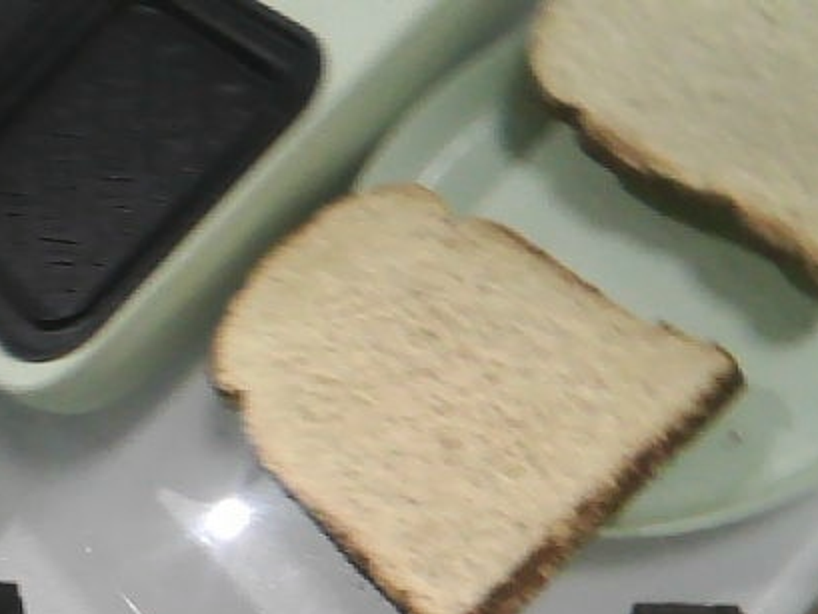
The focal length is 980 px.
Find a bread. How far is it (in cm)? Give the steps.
Location: (449, 399)
Endpoints: (312, 515), (559, 265)
Size in the image = √((559 - 312)² + (515 - 265)²) = 351 px
Physical size ≈ 10.4 cm
Distance from the camera = focal length · physical size / size in the image = 980 · 10.4 / 351 = 29.0 cm
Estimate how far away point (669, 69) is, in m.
0.296
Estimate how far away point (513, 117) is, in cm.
34.0
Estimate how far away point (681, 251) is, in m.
0.300
